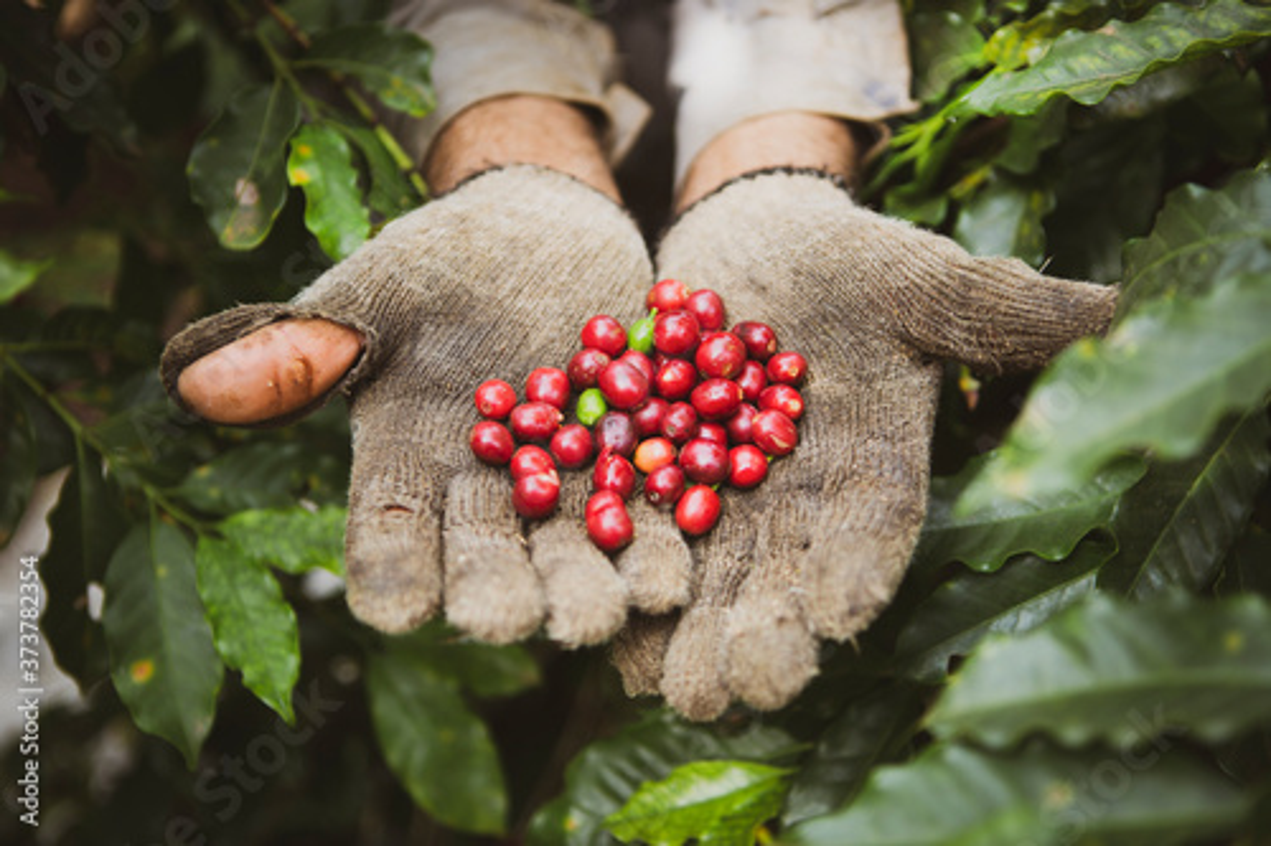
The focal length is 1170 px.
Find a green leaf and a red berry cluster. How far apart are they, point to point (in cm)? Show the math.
Green leaf: at (80, 565), depth: about 41.4 cm
Red berry cluster: at (649, 415), depth: about 42.6 cm
Offset across the image: about 20.9 cm
Depth offset = 42.6 - 41.4 = 1.2 cm
Distance = sqrt(offset across the image^2 + depth offset^2) = sqrt(20.9^2 + 1.2^2) = 20.9 cm
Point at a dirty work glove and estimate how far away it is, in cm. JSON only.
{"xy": [845, 423], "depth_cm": 39.3}
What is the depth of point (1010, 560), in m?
0.357
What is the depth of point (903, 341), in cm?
39.0
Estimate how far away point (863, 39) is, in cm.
50.5
